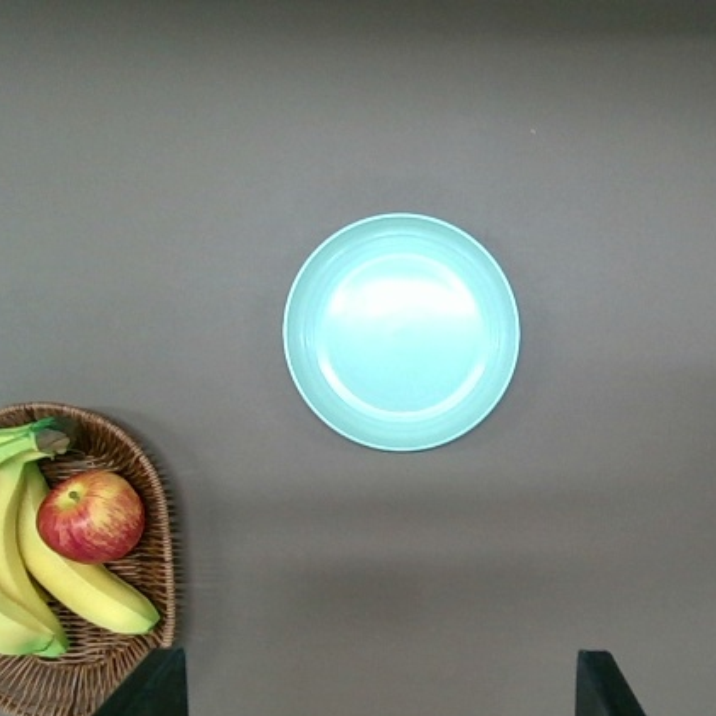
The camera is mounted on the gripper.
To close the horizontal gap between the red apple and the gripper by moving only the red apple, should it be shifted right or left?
right

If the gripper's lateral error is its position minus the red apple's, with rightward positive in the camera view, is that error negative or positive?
positive

